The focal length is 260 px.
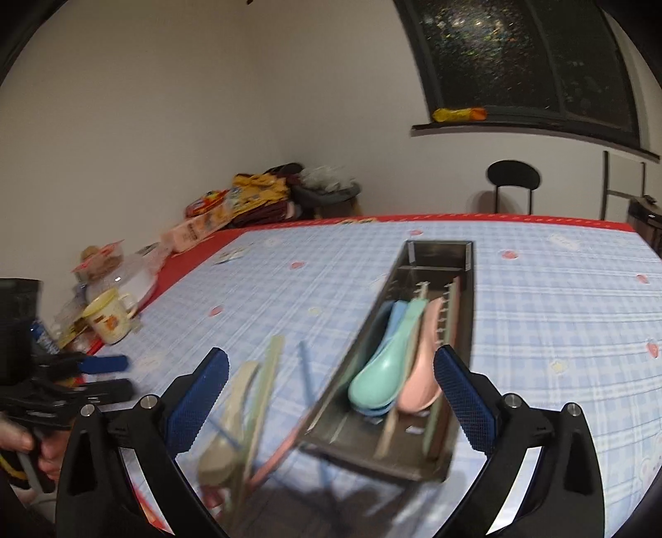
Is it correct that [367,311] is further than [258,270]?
No

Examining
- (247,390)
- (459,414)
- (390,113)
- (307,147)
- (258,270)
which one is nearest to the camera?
(459,414)

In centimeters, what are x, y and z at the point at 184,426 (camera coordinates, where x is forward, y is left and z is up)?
(6.3, 4.8, -5.0)

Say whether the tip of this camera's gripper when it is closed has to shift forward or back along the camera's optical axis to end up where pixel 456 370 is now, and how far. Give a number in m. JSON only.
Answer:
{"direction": "back", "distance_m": 0.045}

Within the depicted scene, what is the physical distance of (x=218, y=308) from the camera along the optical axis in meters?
0.386

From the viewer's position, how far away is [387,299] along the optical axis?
0.253m

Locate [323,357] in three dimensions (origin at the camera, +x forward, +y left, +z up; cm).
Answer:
(25.0, 0.6, -8.4)

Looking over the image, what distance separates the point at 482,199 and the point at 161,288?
1.317 metres

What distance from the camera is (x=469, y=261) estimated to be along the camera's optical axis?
0.272 meters

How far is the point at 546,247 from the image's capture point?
298 millimetres

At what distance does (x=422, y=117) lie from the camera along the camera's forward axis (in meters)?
0.959

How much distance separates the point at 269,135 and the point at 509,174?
122.9 centimetres

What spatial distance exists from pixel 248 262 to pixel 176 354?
26.5 centimetres

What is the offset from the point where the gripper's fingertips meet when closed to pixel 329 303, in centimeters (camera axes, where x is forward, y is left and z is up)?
(20.1, 0.1, 0.0)

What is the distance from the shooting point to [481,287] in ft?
0.899

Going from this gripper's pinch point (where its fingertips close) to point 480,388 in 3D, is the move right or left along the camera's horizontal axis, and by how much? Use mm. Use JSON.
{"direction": "right", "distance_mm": 51}

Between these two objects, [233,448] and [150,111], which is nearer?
[233,448]

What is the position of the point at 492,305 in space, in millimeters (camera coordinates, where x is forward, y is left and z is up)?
(244, -183, -34)

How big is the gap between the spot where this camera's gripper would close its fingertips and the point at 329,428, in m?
0.082

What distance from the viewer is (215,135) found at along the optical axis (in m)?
0.954

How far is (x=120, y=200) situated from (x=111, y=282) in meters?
0.427

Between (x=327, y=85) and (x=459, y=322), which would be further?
(x=327, y=85)

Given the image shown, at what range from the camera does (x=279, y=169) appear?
3.878 feet

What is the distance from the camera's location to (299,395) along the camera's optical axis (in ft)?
0.702

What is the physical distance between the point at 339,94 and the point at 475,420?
1376 mm

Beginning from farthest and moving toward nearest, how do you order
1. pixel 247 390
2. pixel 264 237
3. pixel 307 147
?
1. pixel 307 147
2. pixel 264 237
3. pixel 247 390

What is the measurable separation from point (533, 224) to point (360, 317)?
39.4 cm
